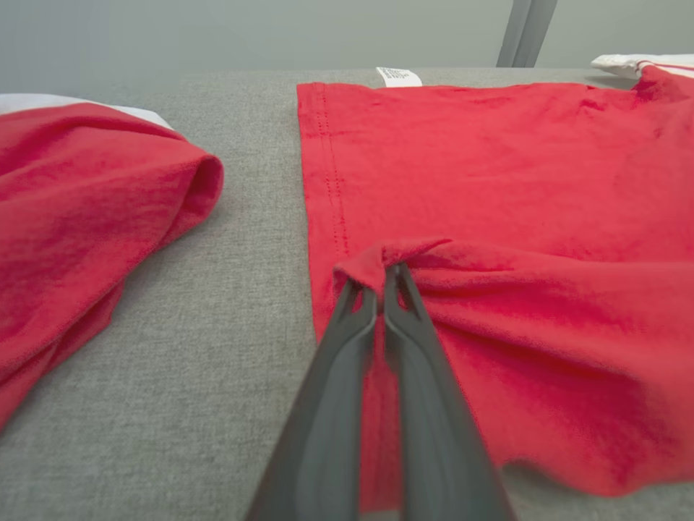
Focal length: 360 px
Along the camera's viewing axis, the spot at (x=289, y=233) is 6.4 inches out.
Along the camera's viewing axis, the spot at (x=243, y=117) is 9.1 inches out.
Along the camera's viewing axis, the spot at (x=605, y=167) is 7.2 inches out.
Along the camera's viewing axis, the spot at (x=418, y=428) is 2.4 inches out.
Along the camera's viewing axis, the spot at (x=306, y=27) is 20.4 inches out.
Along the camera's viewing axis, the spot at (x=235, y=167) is 7.6 inches out.
